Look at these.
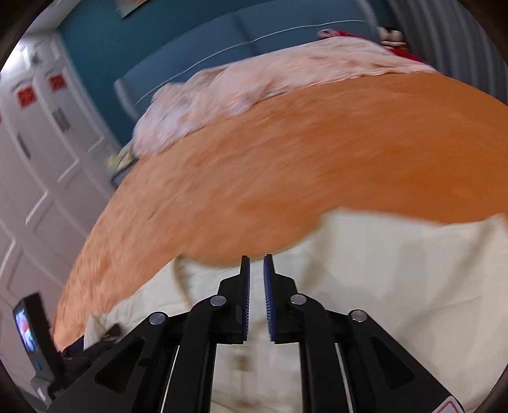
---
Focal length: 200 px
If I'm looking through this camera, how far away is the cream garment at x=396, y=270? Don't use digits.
four inches
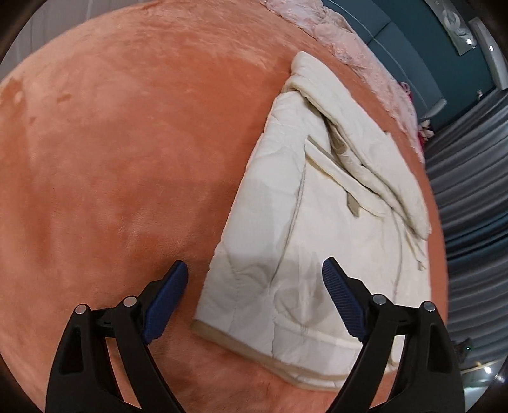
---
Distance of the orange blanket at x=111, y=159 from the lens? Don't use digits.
four inches
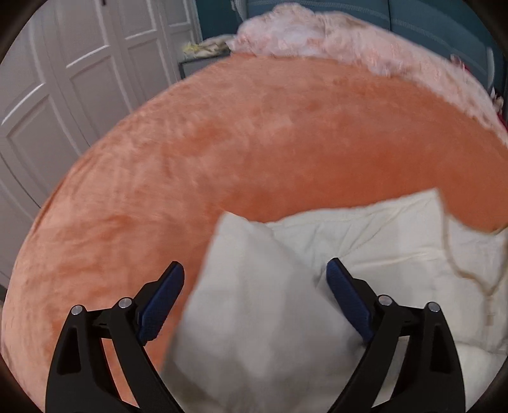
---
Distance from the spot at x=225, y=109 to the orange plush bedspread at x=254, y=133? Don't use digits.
four inches
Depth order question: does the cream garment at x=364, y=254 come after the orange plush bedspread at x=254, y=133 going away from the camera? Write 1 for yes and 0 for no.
0
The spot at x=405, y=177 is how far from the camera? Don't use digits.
seven inches
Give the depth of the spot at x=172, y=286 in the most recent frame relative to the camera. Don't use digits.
four inches
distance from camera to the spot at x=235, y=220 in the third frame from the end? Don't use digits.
ten inches
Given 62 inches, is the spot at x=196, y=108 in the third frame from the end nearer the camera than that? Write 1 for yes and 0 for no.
1
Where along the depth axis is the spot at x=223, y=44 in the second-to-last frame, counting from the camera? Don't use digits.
nine inches
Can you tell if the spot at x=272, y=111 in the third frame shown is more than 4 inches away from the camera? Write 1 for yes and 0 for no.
1
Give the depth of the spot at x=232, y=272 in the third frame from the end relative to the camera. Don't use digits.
eight inches
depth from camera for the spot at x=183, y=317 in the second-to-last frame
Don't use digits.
four inches
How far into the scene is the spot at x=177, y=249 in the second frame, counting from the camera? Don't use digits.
five inches
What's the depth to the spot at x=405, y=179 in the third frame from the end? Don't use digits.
eight inches
